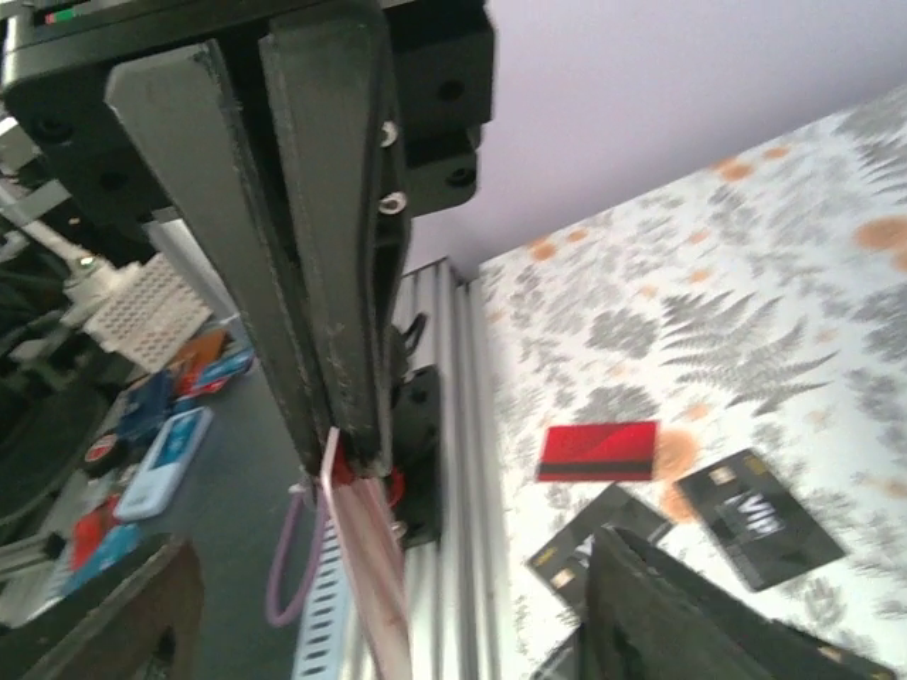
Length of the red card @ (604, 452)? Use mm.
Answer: around 81 mm
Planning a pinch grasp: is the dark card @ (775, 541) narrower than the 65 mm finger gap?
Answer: yes
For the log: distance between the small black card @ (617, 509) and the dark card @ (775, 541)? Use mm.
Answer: around 93 mm
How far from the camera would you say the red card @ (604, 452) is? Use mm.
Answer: around 446 mm
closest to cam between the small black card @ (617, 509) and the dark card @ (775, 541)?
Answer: the dark card
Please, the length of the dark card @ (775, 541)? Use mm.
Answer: around 79 mm
